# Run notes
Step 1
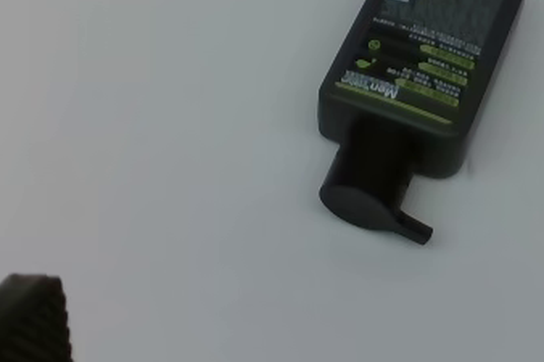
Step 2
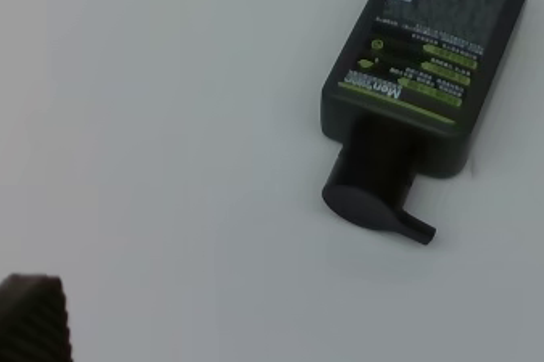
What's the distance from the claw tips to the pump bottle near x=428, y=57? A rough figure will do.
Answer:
around 29 cm
